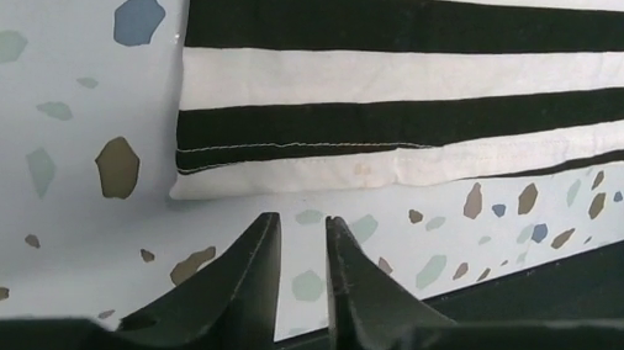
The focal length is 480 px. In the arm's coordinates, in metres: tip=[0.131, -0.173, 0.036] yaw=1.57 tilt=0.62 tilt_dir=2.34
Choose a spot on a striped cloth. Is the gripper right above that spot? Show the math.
Striped cloth: pixel (417, 14)
Going straight down, the gripper lands at: (266, 181)
Gap right in the picture ~ 0.061 m
Gap up in the picture ~ 0.055 m
Picture right, in the arm's axes = (cos(yaw), sin(yaw)) = (cos(1.57), sin(1.57)) = (0.001, 1.000)
Picture up, in the arm's axes = (-sin(yaw), cos(yaw)) = (-1.000, 0.001)
Move = gap right * picture right + gap up * picture up = 0.061 * (0.001, 1.000) + 0.055 * (-1.000, 0.001) = (-0.055, 0.061) m
New position = tip + move = (0.131, -0.173) + (-0.055, 0.061) = (0.076, -0.112) m
Length of the move = sqrt((-0.055)**2 + 0.061**2) = 0.082 m
Lined up (within 0.02 m)? 0.082 >= 0.02, so no
